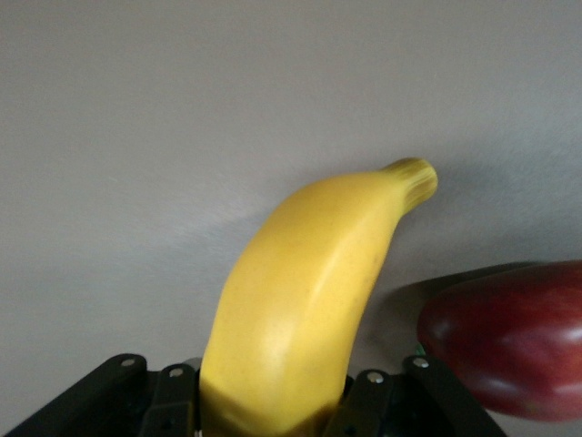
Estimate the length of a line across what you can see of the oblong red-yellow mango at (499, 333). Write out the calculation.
Actual size ≈ 6.0 cm
Opposite edges: (499, 273), (499, 412)
Size in the image = 412 - 273 = 139 px
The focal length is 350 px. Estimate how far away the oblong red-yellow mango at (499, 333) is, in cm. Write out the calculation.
Distance from the camera = focal length · actual size / size in the image = 350 · 6.0 / 139 = 15.1 cm
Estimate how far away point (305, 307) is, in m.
0.098
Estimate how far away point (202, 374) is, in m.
0.110
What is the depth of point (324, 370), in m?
0.100
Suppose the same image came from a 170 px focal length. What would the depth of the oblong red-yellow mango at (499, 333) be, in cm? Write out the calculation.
Distance from the camera = focal length · actual size / size in the image = 170 · 6.0 / 139 = 7.3 cm
